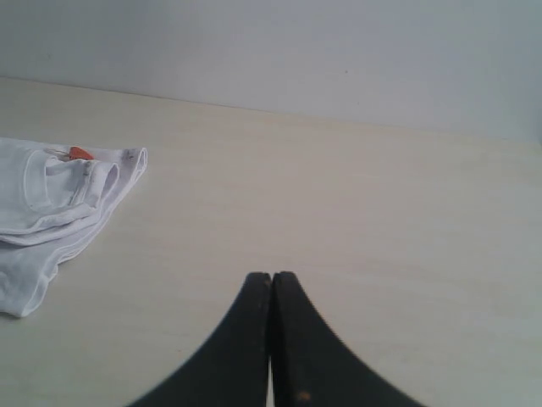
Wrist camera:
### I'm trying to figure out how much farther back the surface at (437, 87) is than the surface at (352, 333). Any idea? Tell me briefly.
The surface at (437, 87) sits 12.4 inches further back.

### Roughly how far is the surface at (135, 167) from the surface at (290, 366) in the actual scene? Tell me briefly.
That's roughly 16.5 inches.

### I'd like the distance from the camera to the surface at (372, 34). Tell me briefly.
Looks like 23.8 inches.

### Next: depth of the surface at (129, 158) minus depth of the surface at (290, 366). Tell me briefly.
It's 15.7 inches deeper.

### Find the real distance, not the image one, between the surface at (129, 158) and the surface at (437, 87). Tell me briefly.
I get 18.3 inches.

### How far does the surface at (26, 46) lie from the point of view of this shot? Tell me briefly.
The camera is 25.5 inches from the surface at (26, 46).

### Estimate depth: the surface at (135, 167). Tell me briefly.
18.1 inches or so.

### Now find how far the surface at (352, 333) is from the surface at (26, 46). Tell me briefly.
I get 25.1 inches.

